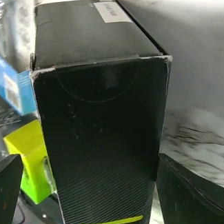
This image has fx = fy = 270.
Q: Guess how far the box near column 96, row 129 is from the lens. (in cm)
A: Approximately 11.7 cm
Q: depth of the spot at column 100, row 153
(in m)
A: Approximately 0.125 m
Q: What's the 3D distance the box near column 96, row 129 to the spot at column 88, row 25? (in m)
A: Approximately 0.055 m
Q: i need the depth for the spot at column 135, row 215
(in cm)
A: Approximately 15.6 cm
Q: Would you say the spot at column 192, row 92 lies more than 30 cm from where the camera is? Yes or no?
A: No
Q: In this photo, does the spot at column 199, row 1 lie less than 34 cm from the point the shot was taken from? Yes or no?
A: Yes
